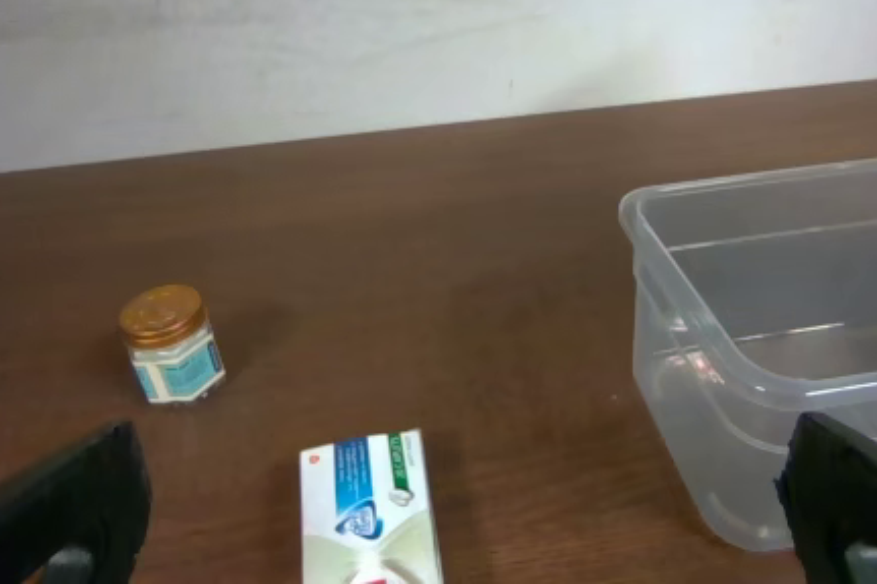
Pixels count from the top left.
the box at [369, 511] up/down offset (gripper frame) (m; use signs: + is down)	0.137
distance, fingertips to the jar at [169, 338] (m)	0.267
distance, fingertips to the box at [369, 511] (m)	0.176
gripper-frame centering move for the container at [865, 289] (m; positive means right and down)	[0.207, 0.114]
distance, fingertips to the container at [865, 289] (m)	0.327
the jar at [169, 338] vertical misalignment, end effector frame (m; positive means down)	0.119
